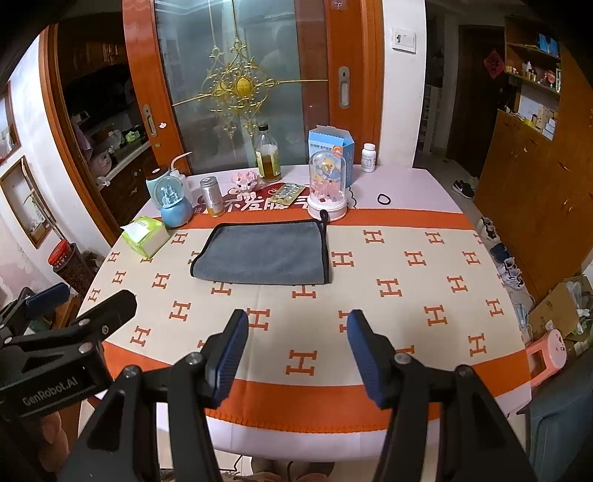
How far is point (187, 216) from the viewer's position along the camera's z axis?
2.018ft

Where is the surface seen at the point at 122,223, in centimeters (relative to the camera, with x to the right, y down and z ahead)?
(-128.6, -23.2, 128.8)

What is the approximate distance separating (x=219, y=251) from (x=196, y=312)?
160 millimetres

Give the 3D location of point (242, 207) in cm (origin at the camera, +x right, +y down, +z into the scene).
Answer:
(-16.2, -14.0, 65.3)

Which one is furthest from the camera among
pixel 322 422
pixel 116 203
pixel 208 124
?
pixel 116 203

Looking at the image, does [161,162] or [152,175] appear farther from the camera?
[161,162]

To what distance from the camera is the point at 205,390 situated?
71 millimetres

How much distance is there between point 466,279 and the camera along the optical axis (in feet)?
1.38

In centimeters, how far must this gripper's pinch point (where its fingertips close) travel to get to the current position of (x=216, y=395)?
6.9

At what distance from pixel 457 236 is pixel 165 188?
32.81 inches

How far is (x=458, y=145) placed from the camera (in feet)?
7.73

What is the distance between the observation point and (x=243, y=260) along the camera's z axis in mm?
490

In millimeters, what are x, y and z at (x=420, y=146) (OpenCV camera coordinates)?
(1772, -1566, 2661)

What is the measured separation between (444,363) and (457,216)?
18.56 inches

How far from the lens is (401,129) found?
2.263 ft

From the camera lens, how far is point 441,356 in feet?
1.04

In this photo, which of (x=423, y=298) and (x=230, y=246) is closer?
(x=423, y=298)

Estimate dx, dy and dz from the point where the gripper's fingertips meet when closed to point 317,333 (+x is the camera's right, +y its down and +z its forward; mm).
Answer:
(34, 101, 251)

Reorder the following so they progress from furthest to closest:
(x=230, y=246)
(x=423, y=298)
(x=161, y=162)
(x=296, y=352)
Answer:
1. (x=161, y=162)
2. (x=230, y=246)
3. (x=423, y=298)
4. (x=296, y=352)

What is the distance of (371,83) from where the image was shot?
0.58 m

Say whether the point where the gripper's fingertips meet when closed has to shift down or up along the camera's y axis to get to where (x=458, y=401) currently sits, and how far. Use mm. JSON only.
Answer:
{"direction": "down", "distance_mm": 19}

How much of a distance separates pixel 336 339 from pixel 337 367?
0.165ft

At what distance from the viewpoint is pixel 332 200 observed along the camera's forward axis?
0.56 m

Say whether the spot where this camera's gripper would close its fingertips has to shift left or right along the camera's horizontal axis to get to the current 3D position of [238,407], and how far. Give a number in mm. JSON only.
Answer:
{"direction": "left", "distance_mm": 96}

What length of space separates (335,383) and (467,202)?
7.732 ft

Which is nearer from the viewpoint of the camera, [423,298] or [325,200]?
[423,298]

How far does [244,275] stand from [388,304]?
0.966 feet
